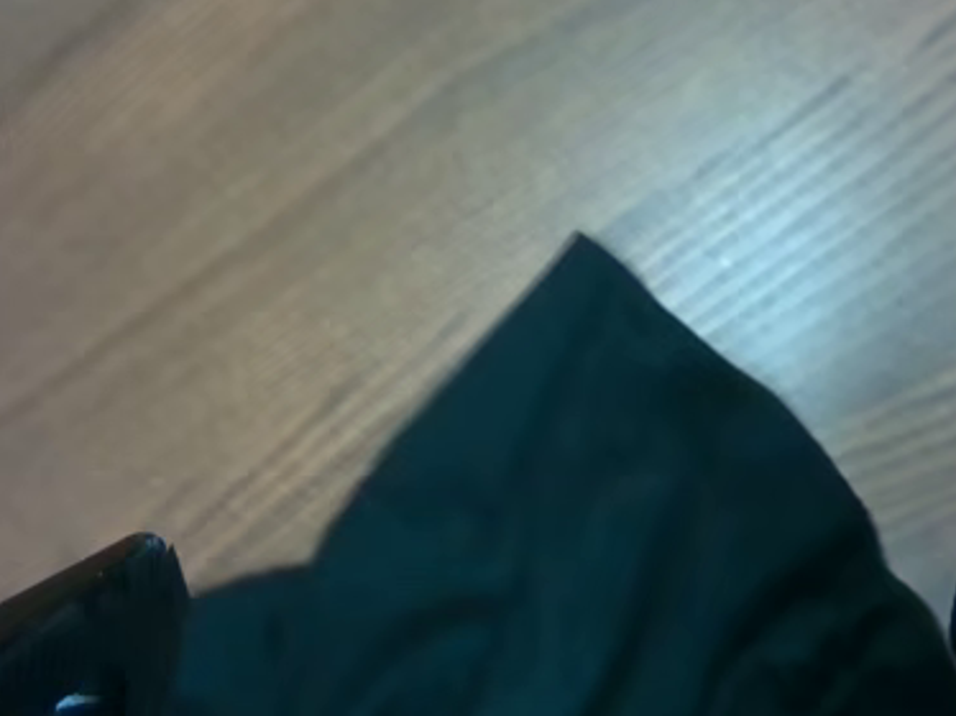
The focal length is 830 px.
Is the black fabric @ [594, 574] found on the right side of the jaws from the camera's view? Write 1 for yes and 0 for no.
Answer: 1
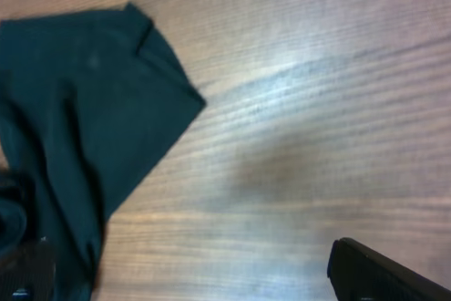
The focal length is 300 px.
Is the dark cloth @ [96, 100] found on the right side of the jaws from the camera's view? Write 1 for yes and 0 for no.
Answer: 0
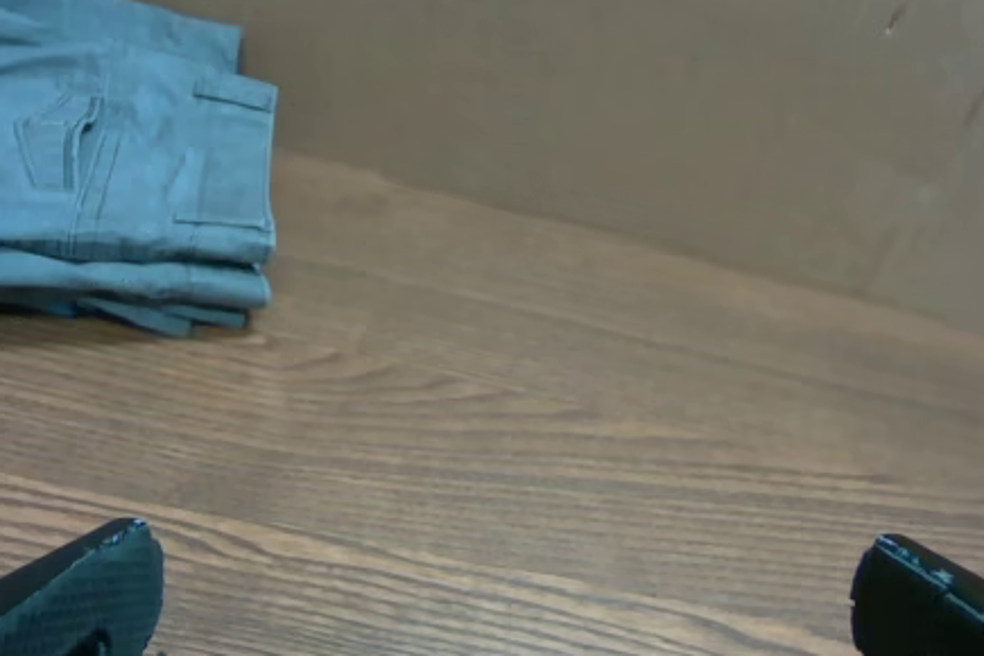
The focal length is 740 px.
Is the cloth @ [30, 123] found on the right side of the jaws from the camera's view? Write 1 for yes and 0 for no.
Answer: 0
